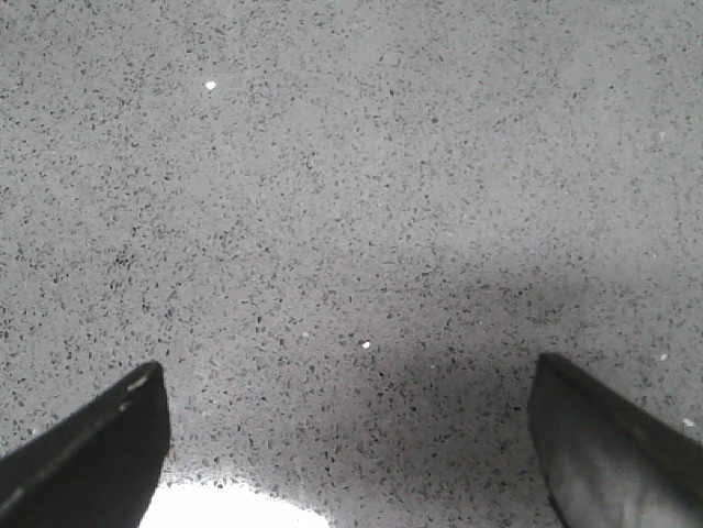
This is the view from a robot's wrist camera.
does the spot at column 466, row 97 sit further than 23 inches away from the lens No
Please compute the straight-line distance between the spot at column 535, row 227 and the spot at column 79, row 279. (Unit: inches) 8.7
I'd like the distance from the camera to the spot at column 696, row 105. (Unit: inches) 11.1
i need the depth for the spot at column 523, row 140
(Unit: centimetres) 27.7
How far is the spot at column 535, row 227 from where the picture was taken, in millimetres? 264
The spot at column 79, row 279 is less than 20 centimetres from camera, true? No
